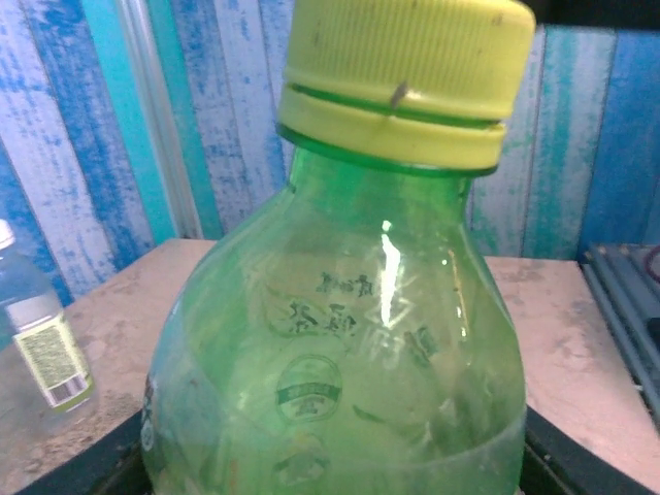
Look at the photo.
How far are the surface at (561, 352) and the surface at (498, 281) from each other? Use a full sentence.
As the crow flies, the surface at (561, 352) to the surface at (498, 281) is 15.0 cm.
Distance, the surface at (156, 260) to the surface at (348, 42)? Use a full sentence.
The surface at (156, 260) and the surface at (348, 42) are 72.2 cm apart.
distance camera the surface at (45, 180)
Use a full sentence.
Looking through the camera, the surface at (45, 180) is about 57.0 cm away.
